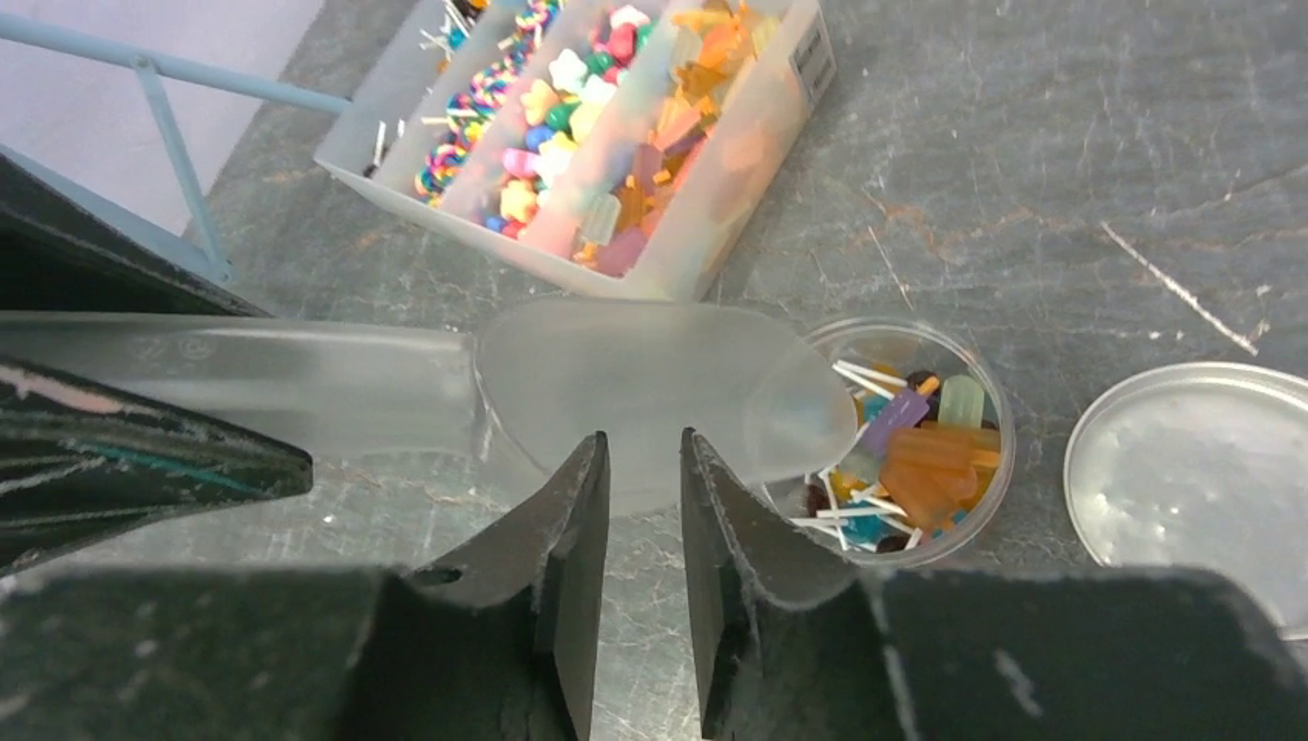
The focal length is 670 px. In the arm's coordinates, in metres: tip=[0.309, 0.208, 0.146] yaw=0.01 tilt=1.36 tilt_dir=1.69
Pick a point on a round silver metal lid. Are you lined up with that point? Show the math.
Round silver metal lid: at (1186, 446)
Going straight down, the gripper lands at: (654, 455)
Gap right in the image ≈ 0.133 m
Gap up in the image ≈ 0.023 m
Image right, in the arm's axes = (cos(yaw), sin(yaw)) = (cos(0.01), sin(0.01)) = (1.000, 0.010)
Image up, in the arm's axes = (-sin(yaw), cos(yaw)) = (-0.010, 1.000)
Move = gap right × image right + gap up × image up = 0.133 × (1.000, 0.010) + 0.023 × (-0.010, 1.000) = (0.133, 0.024) m
New position = tip + move = (0.309, 0.208) + (0.133, 0.024) = (0.442, 0.232) m
Length of the move = √(0.133² + 0.024²) = 0.135 m
Lined up (within 0.02 m)? 0.135 ≥ 0.02, so no
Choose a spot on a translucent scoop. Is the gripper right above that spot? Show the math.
Translucent scoop: at (633, 369)
Going straight down, the gripper lands at: (654, 455)
Gap right in the image ≈ -0.003 m
Gap up in the image ≈ 0.020 m
Image right, in the arm's axes = (cos(yaw), sin(yaw)) = (cos(0.01), sin(0.01)) = (1.000, 0.010)
Image up, in the arm's axes = (-sin(yaw), cos(yaw)) = (-0.010, 1.000)
Move = gap right × image right + gap up × image up = -0.003 × (1.000, 0.010) + 0.020 × (-0.010, 1.000) = (-0.003, 0.020) m
New position = tip + move = (0.309, 0.208) + (-0.003, 0.020) = (0.306, 0.228) m
Length of the move = √((-0.003)² + 0.020²) = 0.02022 m
Lined up (within 0.02 m)? 0.02022 ≥ 0.02, so no
